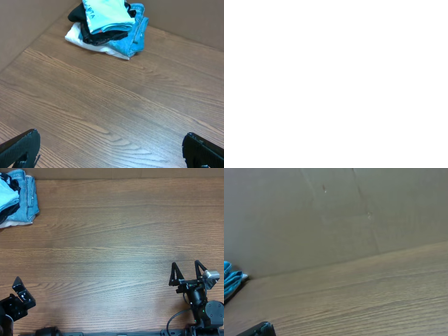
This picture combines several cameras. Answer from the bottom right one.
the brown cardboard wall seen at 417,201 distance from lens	53.0 cm
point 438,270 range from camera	43.3 cm
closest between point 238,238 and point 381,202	Point 381,202
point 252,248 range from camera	77.8 cm
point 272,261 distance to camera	77.8 cm
